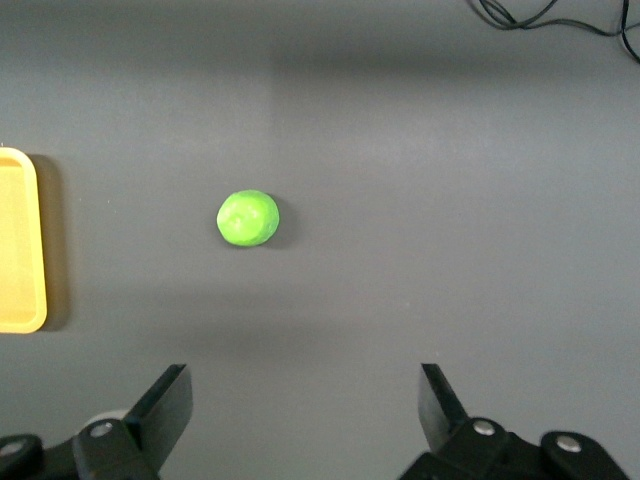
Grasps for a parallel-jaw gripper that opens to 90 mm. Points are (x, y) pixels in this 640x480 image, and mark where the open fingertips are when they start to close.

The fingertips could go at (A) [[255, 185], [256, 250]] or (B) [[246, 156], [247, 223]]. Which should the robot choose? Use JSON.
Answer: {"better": "A", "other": "finger_hits_object"}

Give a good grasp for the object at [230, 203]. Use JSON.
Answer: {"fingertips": [[239, 184], [257, 251]]}

